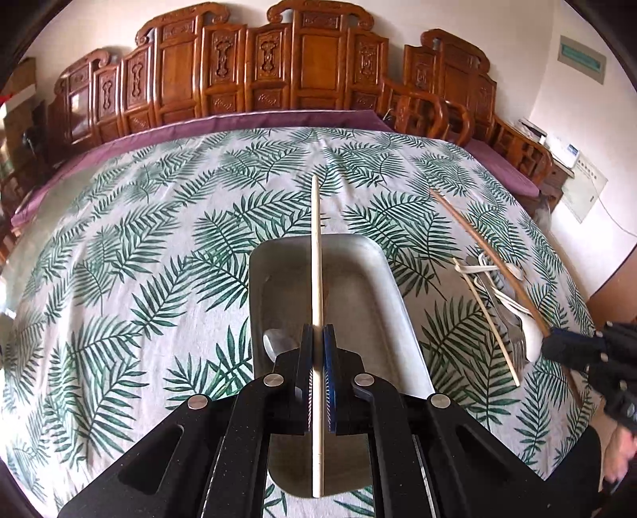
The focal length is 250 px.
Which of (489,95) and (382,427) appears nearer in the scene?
(382,427)

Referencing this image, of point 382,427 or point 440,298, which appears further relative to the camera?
point 440,298

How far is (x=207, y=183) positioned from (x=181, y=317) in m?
0.249

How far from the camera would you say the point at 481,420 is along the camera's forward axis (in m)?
0.175

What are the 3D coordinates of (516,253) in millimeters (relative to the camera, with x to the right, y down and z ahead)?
(362, -32, 338)

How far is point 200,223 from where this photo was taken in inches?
12.04

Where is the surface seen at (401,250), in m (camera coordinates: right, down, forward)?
(0.108, -0.027, 0.306)

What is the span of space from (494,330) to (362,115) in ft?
3.645

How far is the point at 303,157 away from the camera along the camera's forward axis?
43.8cm

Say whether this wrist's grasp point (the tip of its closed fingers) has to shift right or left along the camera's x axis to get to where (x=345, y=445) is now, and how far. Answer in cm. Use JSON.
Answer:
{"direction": "right", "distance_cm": 2.3}

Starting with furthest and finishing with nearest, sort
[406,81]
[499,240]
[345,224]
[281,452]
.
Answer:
[406,81] > [499,240] > [345,224] > [281,452]

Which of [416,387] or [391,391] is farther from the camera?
[416,387]

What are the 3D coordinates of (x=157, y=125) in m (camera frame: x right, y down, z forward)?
(-0.842, -0.760, 0.904)

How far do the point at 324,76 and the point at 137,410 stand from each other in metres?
1.338

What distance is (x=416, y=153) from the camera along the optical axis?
20.63 inches

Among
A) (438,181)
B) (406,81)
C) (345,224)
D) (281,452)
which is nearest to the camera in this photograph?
(281,452)

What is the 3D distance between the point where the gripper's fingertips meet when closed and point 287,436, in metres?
0.109

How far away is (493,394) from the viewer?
7.52 inches

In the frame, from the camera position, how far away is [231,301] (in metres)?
0.240

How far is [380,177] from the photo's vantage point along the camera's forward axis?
1.375 ft

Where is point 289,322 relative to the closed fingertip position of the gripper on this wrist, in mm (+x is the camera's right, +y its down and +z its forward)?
(-28, 15, 100)

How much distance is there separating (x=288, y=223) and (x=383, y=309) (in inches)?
6.53

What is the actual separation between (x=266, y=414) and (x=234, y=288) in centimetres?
19.8

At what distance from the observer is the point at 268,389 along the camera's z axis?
7.6cm

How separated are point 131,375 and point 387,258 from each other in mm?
320

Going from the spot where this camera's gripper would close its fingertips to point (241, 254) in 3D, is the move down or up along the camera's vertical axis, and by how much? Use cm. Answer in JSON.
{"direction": "up", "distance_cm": 5.5}

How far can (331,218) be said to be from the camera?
33.1cm
